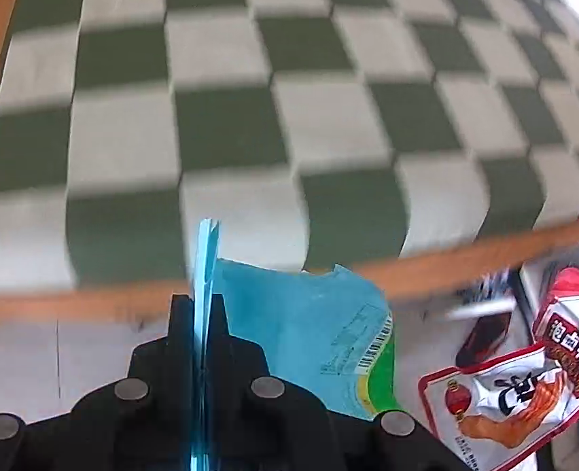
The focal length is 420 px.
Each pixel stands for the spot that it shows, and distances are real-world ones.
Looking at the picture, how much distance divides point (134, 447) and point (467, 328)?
3.839 feet

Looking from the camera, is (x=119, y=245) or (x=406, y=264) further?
(x=406, y=264)

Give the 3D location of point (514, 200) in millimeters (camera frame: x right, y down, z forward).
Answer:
(200, -25, 327)

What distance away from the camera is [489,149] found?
0.34 meters

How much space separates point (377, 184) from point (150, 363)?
0.24 metres

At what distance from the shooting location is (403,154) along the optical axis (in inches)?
12.28

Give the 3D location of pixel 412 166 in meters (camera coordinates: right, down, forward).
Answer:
(0.097, -0.051, 0.309)

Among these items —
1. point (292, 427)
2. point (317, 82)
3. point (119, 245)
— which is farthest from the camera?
point (317, 82)

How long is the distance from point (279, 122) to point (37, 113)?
0.614 ft

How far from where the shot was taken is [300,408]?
0.251 feet

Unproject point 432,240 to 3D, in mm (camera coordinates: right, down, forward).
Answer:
(117, 6, 323)

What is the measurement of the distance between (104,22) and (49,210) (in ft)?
0.60

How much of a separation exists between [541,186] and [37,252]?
422 millimetres

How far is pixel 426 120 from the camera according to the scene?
1.079 ft

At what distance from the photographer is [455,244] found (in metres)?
0.34

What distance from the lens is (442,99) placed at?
0.34 metres

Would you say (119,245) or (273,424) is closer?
(273,424)

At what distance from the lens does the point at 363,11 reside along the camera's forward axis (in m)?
0.36

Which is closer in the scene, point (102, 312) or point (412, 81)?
point (102, 312)

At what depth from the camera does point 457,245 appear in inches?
13.28

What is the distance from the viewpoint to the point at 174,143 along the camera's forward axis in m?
0.28

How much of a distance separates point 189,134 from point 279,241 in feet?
0.32

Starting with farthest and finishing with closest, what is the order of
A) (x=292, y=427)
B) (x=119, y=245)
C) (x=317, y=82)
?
(x=317, y=82)
(x=119, y=245)
(x=292, y=427)
